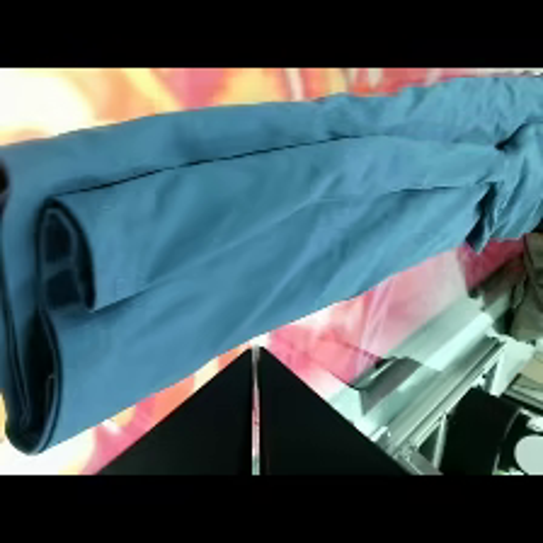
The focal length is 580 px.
Q: Which is nearer to the camera, would you say: point (x=481, y=168) or point (x=432, y=282)?
A: point (x=481, y=168)
Q: If I'm looking through this camera, how far away is point (x=282, y=168) in m?
A: 0.328
Q: Please report the distance between the lens and point (x=30, y=153). I need it in m.
A: 0.231
Q: Camera-to-point (x=90, y=166) range in m?
A: 0.251
Q: what is distance of point (x=534, y=153) to the camera
I need it in m.
A: 0.651
